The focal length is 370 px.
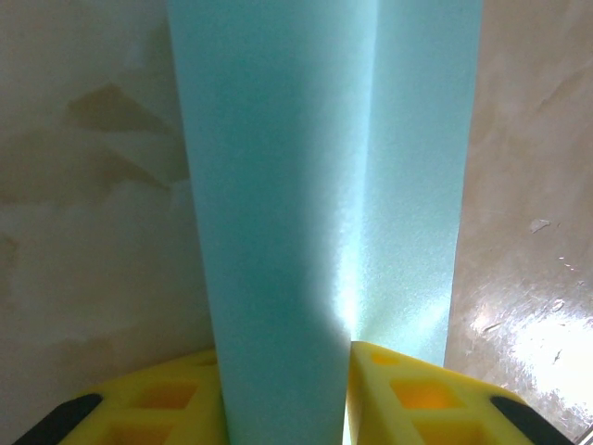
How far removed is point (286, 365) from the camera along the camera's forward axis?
0.06 meters

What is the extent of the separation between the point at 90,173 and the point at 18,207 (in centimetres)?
1.2

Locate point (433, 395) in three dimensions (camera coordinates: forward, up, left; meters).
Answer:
(0.072, -0.034, -0.028)

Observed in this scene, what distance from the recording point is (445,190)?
104mm

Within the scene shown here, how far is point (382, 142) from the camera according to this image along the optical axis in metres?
0.09

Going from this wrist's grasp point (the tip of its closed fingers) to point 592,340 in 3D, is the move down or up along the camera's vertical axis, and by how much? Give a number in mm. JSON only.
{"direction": "down", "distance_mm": 28}

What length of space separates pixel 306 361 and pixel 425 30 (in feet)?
0.25

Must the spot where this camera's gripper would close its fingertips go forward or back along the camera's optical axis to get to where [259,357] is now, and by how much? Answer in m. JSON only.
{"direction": "back", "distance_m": 0.031}

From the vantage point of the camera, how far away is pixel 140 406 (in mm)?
67

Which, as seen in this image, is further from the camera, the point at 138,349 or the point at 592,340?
the point at 592,340

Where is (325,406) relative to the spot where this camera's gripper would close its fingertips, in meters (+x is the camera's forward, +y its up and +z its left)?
(-0.024, 0.000, -0.006)

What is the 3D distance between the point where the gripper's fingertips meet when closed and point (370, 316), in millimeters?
26

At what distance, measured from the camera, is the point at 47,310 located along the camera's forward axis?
2.67 inches

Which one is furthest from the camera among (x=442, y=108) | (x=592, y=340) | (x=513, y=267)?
(x=592, y=340)

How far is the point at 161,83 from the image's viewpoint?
0.06 metres

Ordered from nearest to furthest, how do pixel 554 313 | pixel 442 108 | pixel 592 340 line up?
pixel 442 108
pixel 554 313
pixel 592 340

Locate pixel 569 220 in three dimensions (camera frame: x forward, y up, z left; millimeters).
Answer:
(143, 2, -111)

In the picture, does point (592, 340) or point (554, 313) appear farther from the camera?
point (592, 340)

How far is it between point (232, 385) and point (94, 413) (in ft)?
0.07

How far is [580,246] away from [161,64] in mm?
177

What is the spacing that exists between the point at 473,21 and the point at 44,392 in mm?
128

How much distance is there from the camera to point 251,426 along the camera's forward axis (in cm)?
6.8

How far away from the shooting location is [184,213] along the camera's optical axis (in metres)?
0.07

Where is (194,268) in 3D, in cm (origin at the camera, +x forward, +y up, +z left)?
(7.8, -0.9, 2.1)

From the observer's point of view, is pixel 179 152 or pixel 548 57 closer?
pixel 179 152

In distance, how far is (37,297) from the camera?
66 mm

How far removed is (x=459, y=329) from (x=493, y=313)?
0.02 meters
